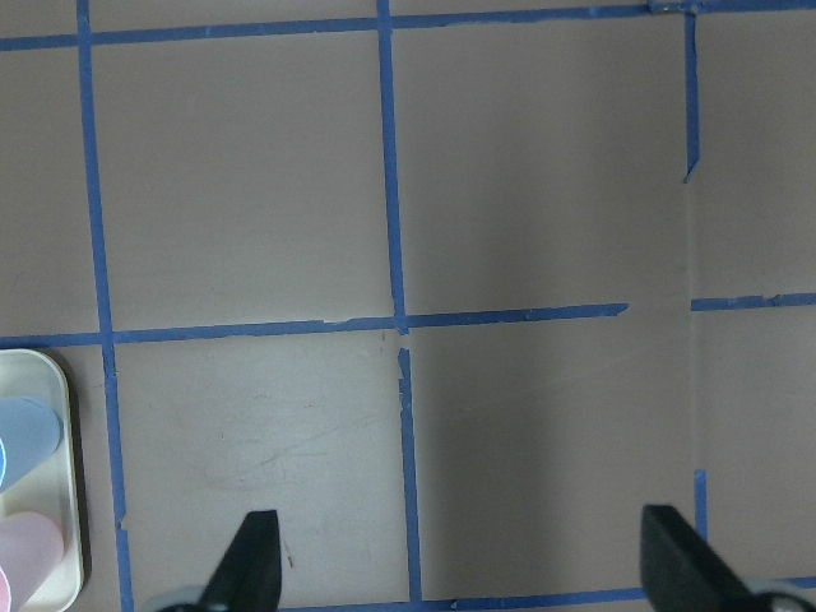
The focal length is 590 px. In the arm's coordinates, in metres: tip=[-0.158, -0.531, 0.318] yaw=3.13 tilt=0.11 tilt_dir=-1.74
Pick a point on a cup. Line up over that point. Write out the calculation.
Cup: pixel (29, 423)
Spot straight below the gripper: (423, 376)
Error right in the picture ≈ -0.301 m
Error up in the picture ≈ -0.025 m
Picture right, in the arm's axes = (cos(yaw), sin(yaw)) = (cos(3.13), sin(3.13)) = (-1.000, 0.012)
Picture up, in the arm's axes = (-sin(yaw), cos(yaw)) = (-0.012, -1.000)
Move = error right * picture right + error up * picture up = -0.301 * (-1.000, 0.012) + (-0.025) * (-0.012, -1.000) = (0.301, 0.021) m
Target = tip + move = (-0.158, -0.531) + (0.301, 0.021) = (0.143, -0.510) m
Length of the move = sqrt(0.301^2 + 0.021^2) = 0.302 m
Lined up before moving (within 0.02 m)? 0.302 >= 0.02, so no
